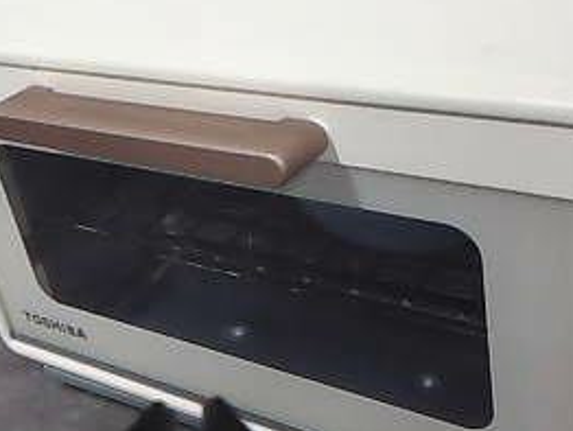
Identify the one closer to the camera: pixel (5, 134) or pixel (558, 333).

Pixel (558, 333)

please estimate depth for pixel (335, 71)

30.8 centimetres

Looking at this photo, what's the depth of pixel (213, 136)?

31.3 centimetres

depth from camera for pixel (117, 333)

45.7 centimetres

